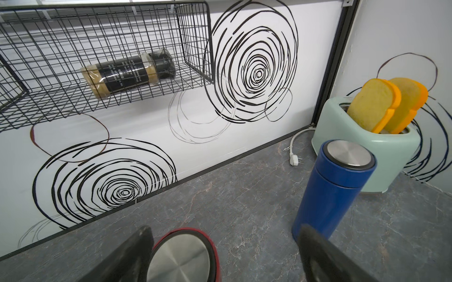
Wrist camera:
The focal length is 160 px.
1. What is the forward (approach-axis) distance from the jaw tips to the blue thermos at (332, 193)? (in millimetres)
Close to 105 millimetres.
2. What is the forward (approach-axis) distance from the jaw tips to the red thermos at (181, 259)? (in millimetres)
Close to 14 millimetres.
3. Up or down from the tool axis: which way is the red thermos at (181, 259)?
The gripper should go down.
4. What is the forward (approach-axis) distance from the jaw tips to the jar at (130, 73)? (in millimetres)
Close to 156 millimetres.
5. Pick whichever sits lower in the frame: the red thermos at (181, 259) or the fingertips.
In the frame, the red thermos at (181, 259) appears lower than the fingertips.
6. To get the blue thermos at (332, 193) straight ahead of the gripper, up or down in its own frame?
Shift down.
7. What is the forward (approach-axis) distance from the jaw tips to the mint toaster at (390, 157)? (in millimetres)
Close to 217 millimetres.
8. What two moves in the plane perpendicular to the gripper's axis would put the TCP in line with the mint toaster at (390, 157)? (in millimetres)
Go 345 millimetres right and 87 millimetres down.
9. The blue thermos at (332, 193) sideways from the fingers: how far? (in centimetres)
15.2 centimetres right, approximately.
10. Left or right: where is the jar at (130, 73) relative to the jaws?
Looks like left.
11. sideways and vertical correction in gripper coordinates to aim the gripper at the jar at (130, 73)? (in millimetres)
Move 121 millimetres left and 71 millimetres up.
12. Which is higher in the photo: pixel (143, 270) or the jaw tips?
In the photo, the jaw tips appear higher than pixel (143, 270).
